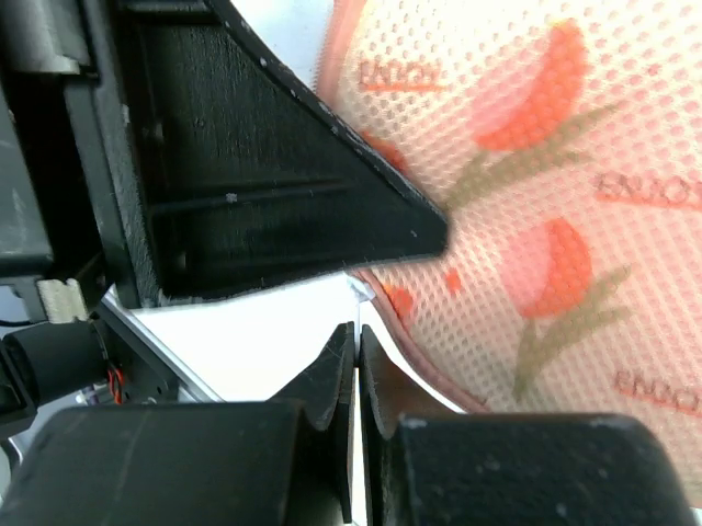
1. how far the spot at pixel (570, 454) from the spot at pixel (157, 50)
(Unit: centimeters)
9.9
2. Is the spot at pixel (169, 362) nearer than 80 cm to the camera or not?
Yep
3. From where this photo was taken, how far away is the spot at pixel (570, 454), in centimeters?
3.2
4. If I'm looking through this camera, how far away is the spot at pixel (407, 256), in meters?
0.126
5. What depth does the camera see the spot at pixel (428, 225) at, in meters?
0.123
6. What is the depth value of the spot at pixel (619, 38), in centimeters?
9.1
